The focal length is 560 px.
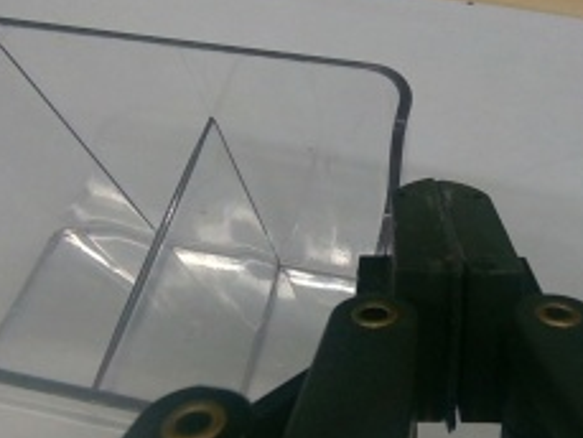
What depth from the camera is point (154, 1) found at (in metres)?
0.27

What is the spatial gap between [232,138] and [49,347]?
9.4cm

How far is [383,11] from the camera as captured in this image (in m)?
0.24

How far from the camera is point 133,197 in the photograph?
0.22 m

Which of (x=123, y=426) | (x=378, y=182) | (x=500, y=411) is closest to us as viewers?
(x=500, y=411)

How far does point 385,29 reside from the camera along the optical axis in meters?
0.24

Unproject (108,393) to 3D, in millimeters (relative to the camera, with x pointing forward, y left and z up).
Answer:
(184, 55, -53)

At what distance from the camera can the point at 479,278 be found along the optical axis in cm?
7.5

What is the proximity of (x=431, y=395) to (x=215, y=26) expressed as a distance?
217mm

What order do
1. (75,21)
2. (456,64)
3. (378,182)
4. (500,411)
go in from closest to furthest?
(500,411)
(378,182)
(456,64)
(75,21)

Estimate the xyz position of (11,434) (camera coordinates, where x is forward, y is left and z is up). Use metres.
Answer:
(0.183, 0.081, -0.064)

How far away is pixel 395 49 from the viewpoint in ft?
0.76

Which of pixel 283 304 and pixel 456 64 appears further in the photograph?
pixel 456 64

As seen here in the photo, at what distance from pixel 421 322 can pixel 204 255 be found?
13.2 centimetres

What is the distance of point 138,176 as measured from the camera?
0.22 meters

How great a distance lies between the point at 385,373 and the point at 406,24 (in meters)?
0.21

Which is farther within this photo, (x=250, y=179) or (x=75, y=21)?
(x=75, y=21)

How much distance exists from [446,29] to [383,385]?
0.21 meters

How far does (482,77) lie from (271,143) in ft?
0.30

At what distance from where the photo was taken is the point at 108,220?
0.707ft

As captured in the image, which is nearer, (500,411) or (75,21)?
(500,411)

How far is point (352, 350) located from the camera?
0.07 meters

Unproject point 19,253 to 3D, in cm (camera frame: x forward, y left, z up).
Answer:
(21.4, 9.4, -1.2)
